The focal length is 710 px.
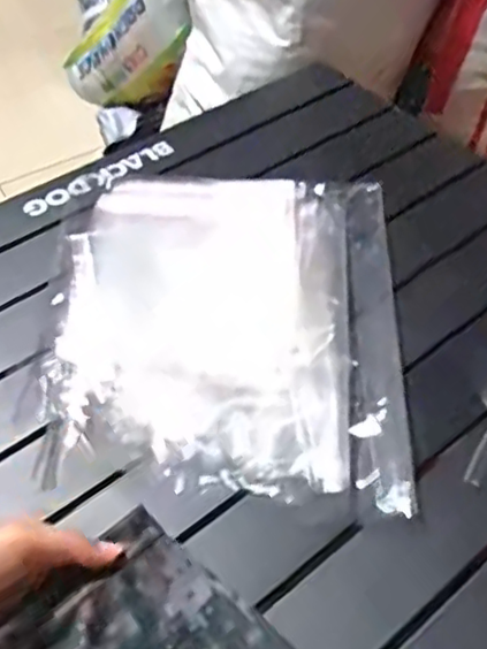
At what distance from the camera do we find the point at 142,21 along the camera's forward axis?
1.139m

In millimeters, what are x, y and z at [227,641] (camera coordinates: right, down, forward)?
(-8, 164, 379)

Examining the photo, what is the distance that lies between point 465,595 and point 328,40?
636mm

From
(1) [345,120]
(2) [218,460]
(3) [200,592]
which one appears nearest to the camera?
(3) [200,592]

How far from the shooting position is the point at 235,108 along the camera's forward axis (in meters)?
0.718

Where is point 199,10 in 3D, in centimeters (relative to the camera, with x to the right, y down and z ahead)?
(-5.9, -42.0, 92.5)

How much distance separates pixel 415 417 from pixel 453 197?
0.240 m

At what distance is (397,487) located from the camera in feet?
1.446

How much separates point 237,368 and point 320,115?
1.054ft

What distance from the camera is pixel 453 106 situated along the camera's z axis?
922 millimetres

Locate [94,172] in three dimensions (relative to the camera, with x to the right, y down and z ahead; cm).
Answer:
(-13.5, -13.8, 63.6)

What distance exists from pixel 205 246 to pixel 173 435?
171 millimetres

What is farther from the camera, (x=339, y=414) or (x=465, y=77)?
(x=465, y=77)

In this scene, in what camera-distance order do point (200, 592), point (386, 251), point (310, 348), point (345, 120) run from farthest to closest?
point (345, 120)
point (386, 251)
point (310, 348)
point (200, 592)

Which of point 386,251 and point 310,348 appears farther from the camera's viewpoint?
point 386,251

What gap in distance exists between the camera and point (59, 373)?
0.484m

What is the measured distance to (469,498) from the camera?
440mm

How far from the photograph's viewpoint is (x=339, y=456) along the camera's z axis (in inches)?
17.87

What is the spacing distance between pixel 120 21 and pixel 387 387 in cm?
99.2

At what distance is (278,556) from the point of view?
1.369 feet

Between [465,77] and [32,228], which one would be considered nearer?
[32,228]

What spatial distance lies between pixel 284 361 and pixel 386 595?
162 millimetres

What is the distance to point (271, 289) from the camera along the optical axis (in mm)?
537
